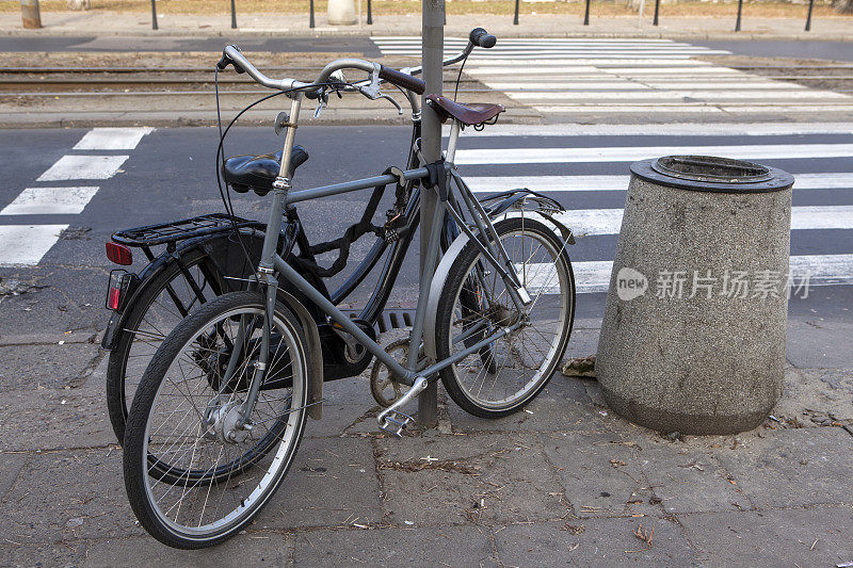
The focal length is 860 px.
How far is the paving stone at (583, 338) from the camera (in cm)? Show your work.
Opposite edges: (587, 318), (579, 357)
True size ≈ 22.7 cm
Size in pixels = √((587 − 579)² + (357 − 318)²) = 40 px
Depth = focal length × true size / size in pixels = 860 × 22.7 / 40 = 488.1 cm
